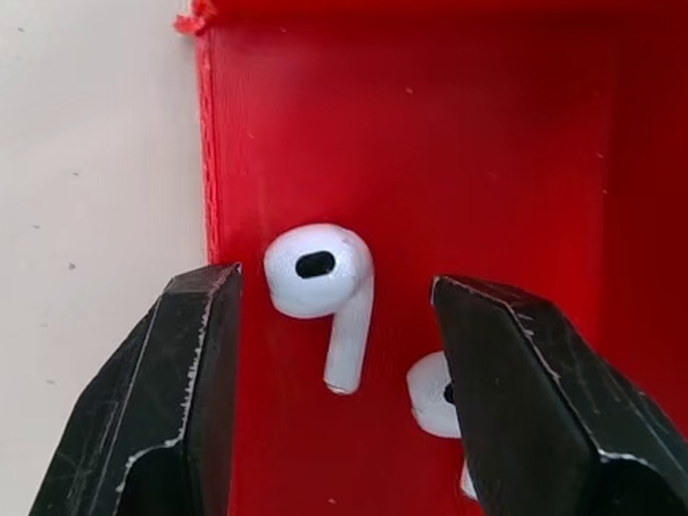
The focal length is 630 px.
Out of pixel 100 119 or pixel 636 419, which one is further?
pixel 100 119

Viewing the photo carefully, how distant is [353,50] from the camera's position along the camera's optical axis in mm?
106

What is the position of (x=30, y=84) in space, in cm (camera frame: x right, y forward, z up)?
(-5.4, 10.4, 3.0)

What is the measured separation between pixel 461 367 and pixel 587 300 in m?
0.036

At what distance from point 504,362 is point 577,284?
46 millimetres

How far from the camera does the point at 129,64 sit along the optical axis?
104 mm

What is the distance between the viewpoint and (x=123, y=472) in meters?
0.057

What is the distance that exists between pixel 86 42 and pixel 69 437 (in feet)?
0.233

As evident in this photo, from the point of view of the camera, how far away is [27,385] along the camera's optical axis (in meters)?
0.115

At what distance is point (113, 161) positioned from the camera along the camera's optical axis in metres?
0.107

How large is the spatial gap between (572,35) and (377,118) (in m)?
0.036

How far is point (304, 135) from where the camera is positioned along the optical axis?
4.28 inches

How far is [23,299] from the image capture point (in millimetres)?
112

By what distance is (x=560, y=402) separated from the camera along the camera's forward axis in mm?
68

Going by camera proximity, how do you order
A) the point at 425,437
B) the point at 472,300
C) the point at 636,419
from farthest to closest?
the point at 425,437 → the point at 472,300 → the point at 636,419

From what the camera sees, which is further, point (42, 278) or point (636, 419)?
point (42, 278)

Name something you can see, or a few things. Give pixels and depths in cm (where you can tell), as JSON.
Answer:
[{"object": "earbuds", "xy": [318, 277], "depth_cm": 10.4}, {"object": "tray", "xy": [477, 108]}]

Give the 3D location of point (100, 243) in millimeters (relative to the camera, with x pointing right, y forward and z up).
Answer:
(-44, 110, 3)
